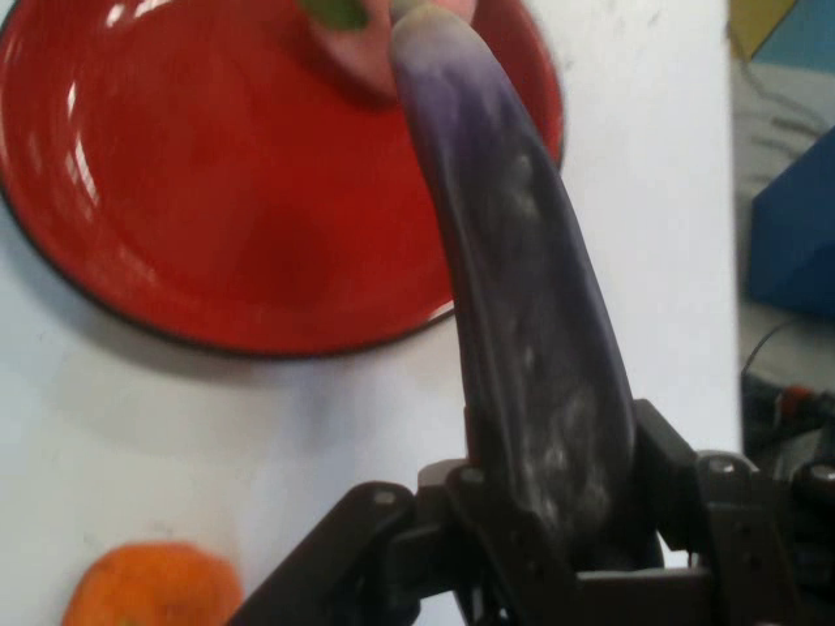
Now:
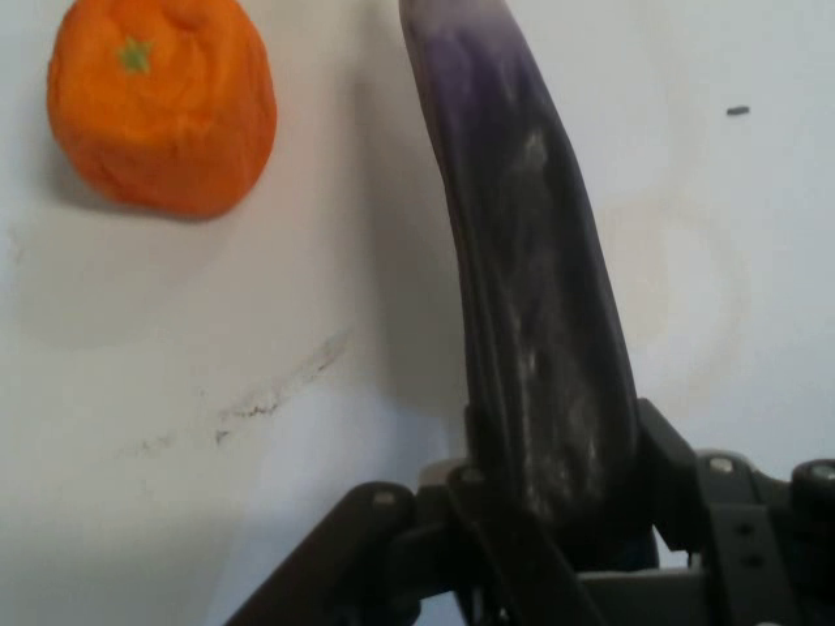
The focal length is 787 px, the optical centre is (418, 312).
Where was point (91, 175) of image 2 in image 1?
out of view
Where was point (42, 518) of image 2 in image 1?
out of view
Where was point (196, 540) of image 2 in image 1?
out of view
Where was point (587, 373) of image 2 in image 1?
moved
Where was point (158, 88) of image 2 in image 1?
out of view
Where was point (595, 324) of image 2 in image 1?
moved
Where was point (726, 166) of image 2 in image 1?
out of view
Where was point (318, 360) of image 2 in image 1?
out of view
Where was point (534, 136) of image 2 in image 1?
moved
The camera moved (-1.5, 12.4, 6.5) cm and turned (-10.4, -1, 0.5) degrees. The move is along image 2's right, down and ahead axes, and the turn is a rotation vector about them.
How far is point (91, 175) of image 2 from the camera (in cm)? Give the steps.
In image 1: out of view, so can't triangulate
Depth by eye ≈ 21.9 cm
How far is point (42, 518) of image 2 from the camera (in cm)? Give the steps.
In image 1: out of view, so can't triangulate
Depth by eye ≈ 22.4 cm
